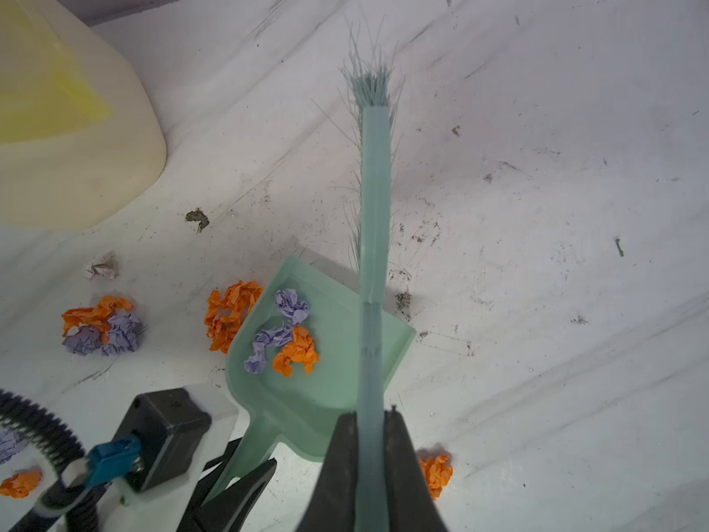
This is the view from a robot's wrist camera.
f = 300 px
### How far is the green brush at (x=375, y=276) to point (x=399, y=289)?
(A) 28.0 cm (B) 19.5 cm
B

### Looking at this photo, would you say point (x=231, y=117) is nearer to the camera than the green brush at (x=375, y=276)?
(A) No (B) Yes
A

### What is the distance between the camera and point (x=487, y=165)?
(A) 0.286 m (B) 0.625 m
A

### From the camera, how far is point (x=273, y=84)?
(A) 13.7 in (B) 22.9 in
A

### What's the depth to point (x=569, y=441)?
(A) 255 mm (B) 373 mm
A

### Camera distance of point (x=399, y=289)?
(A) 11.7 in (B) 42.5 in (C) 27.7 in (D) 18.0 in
A

